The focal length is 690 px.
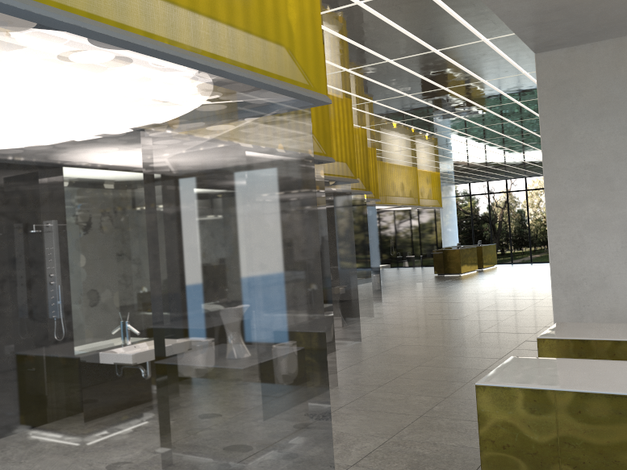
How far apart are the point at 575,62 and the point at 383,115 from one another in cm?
845

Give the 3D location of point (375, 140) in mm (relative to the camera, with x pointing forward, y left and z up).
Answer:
(25427, -2105, 3358)

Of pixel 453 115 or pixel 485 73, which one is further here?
pixel 453 115

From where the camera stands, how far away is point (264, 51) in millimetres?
5823

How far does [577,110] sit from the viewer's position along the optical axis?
12006 mm

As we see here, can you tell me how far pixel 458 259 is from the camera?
4168 cm

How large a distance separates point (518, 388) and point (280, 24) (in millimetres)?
3809

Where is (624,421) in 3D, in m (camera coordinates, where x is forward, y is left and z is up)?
(6.15, -2.44, -1.51)

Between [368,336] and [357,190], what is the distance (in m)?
5.12

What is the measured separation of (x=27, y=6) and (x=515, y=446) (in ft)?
17.7

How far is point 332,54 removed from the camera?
12909 mm

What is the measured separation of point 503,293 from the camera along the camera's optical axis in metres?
28.5

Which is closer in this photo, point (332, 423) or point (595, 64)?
point (332, 423)

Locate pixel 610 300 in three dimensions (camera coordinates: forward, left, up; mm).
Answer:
(11872, -4513, -1023)

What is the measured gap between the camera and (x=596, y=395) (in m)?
6.23

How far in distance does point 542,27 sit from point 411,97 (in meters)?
7.27

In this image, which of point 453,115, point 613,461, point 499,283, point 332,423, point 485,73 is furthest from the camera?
point 499,283

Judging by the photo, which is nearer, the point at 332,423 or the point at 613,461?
the point at 613,461

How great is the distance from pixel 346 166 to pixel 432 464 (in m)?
9.77

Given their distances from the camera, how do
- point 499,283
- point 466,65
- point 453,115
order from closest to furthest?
point 466,65
point 453,115
point 499,283

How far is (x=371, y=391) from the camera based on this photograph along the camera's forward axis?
11.7m

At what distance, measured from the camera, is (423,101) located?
61.4ft

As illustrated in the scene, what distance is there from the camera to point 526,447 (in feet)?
21.2
